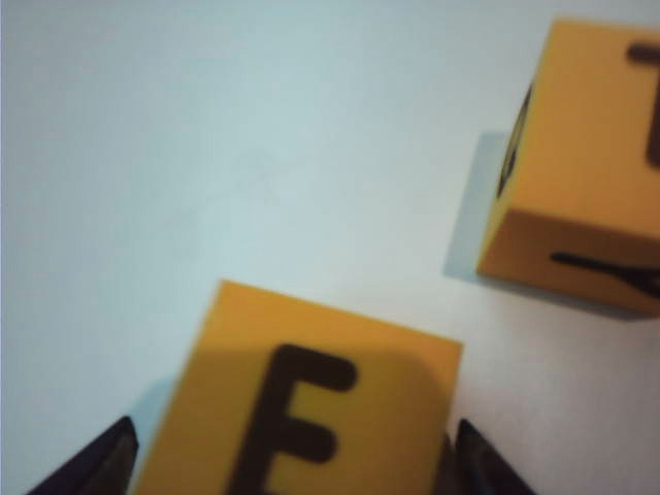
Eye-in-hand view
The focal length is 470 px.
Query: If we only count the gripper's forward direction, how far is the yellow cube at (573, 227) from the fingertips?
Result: 0.8 inches
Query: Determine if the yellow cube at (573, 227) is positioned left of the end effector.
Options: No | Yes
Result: No
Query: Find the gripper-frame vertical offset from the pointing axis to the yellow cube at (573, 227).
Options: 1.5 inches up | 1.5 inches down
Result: 1.5 inches up
